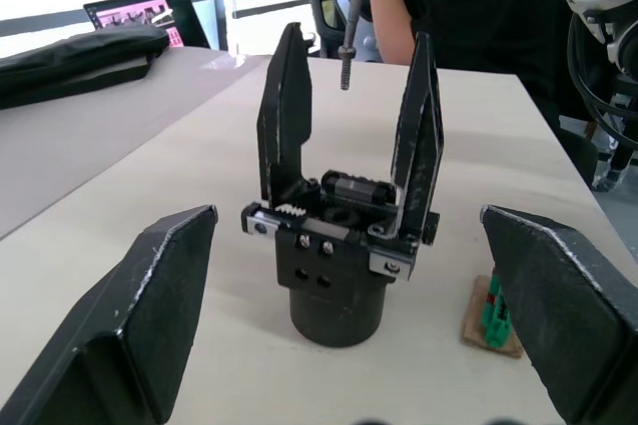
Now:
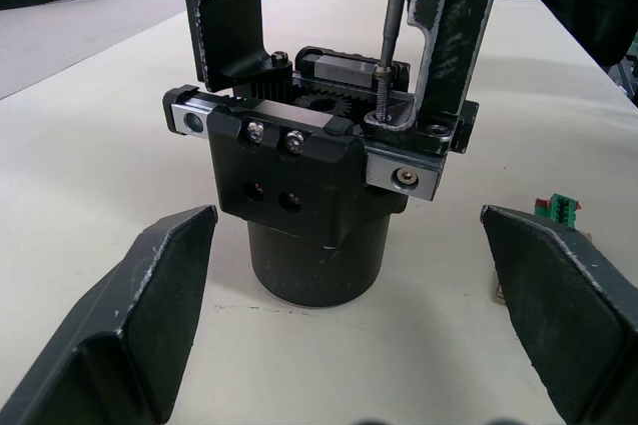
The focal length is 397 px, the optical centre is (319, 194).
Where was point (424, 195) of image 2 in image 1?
[403, 277]
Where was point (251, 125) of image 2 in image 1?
[302, 237]
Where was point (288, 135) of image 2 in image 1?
[324, 244]
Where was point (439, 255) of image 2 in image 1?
[423, 309]
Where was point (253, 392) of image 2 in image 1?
[298, 405]
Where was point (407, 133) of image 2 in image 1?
[392, 240]
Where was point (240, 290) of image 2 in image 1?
[283, 336]
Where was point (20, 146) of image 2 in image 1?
[106, 224]
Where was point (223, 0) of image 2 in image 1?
[282, 158]
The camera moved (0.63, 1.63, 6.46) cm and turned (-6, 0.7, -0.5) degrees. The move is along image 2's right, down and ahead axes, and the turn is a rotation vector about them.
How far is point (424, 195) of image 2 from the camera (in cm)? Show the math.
Match in image 1: (403, 277)
Lens distortion: small
Corrected for the turn = (403, 277) rotated by (6, -0.7, 0.5) degrees = (396, 235)
Disparity in y = 235 - 195 = 40 px
Pixels from centre = 235 - 194 = 41 px
Depth = (focal length * move down - pixels from centre * move ahead) / disparity = (397 * 1.63 - 41 * 6.46) / 40 = (647.11 - 264.86) / 40 = 382.25 / 40 = 9.6 cm
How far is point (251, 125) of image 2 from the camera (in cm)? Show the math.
Match in image 1: (302, 237)
Lens distortion: small
Corrected for the turn = (302, 237) rotated by (6, -0.7, 0.5) degrees = (297, 195)
Disparity in y = 195 - 125 = 70 px
Pixels from centre = 195 - 194 = 1 px
Depth = (focal length * move down - pixels from centre * move ahead) / disparity = (397 * 1.63 - 1 * 6.46) / 70 = (647.11 - 6.46) / 70 = 640.65 / 70 = 9.2 cm
